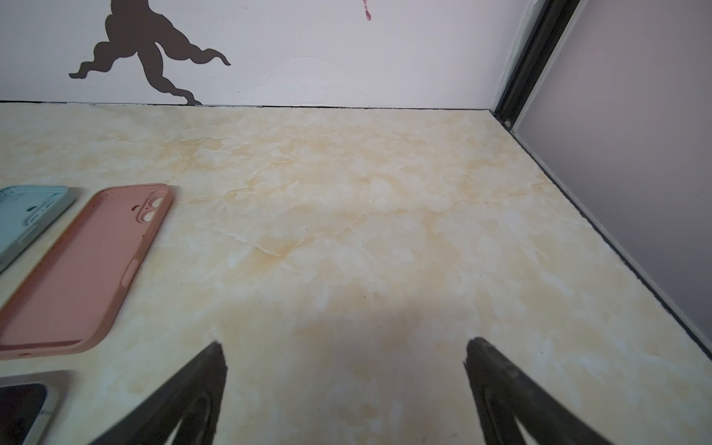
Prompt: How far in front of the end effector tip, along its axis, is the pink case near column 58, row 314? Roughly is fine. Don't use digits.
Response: Three inches

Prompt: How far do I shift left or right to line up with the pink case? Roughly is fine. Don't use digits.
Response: Left by eight inches

